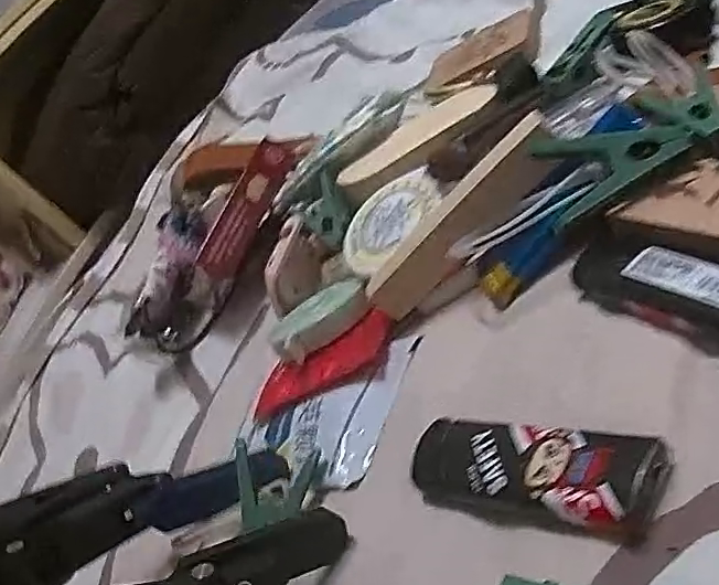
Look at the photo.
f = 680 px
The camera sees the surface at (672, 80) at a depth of 0.222 m.
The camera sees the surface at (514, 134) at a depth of 0.233 m.
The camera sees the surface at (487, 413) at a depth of 0.205 m.
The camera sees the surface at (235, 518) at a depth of 0.248 m.
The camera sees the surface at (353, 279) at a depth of 0.301 m.
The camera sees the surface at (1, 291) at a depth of 0.801 m.
